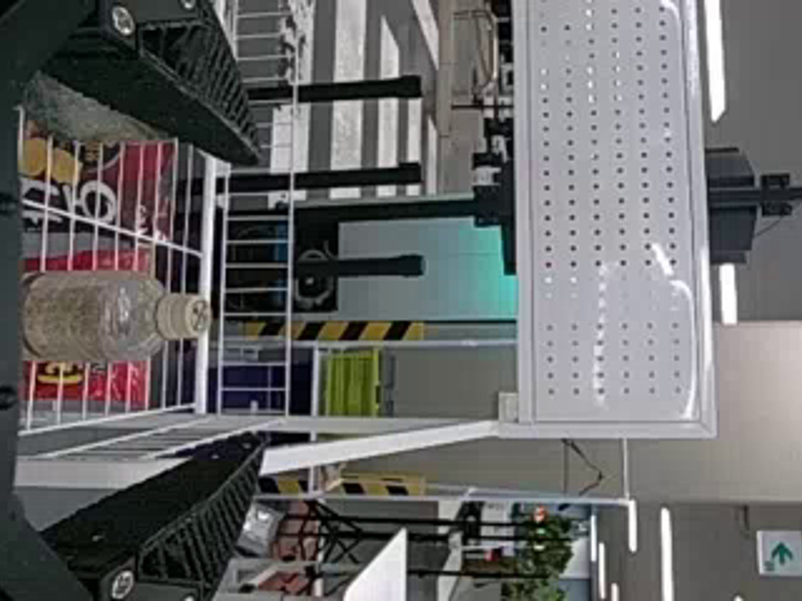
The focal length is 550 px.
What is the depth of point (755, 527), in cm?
289.9
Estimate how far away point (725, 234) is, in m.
1.51
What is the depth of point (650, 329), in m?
0.54
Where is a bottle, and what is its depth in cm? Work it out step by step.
Pixel: (101, 316)
Opposite edges: (116, 271), (116, 361)
Apparent size = 361 - 271 = 90 px
True size ≈ 6.0 cm
Depth = focal length * true size / apparent size = 550 * 6.0 / 90 = 36.7 cm
